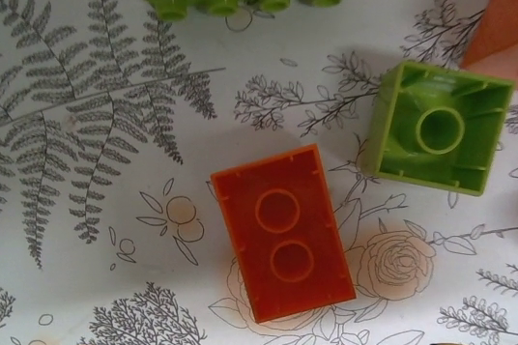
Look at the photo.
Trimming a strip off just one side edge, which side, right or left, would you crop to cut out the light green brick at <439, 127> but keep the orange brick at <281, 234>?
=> right
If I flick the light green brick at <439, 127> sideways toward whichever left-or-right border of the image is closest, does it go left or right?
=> right
